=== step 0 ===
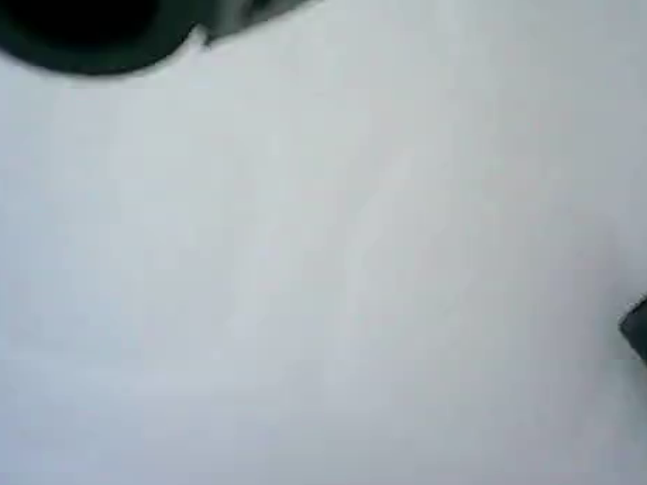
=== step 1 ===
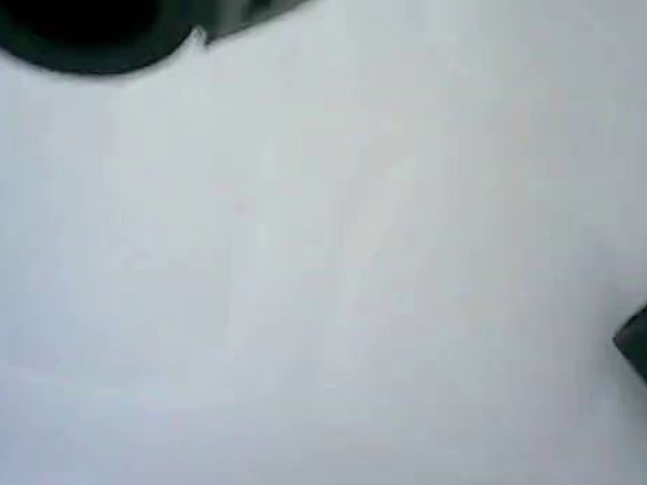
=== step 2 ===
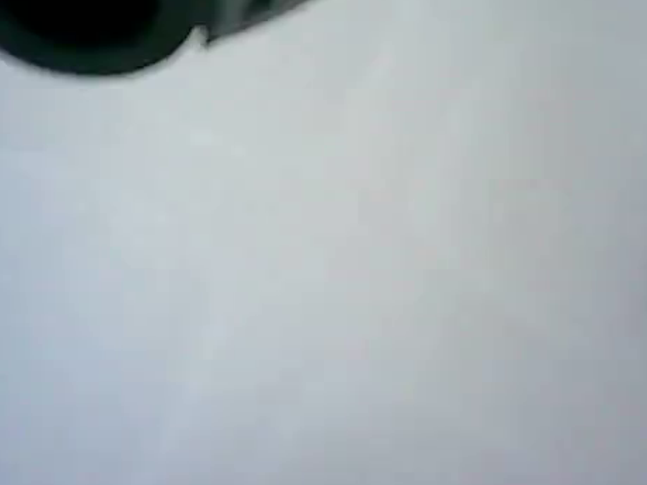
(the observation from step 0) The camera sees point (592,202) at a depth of 23.9 cm.
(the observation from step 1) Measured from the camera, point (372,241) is 25.2 cm away.
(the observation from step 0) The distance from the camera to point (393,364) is 26.2 cm.
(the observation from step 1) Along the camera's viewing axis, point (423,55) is 23.6 cm out.
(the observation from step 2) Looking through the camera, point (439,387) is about 25.7 cm away.
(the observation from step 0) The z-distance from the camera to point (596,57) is 22.9 cm.
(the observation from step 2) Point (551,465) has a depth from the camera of 25.8 cm.
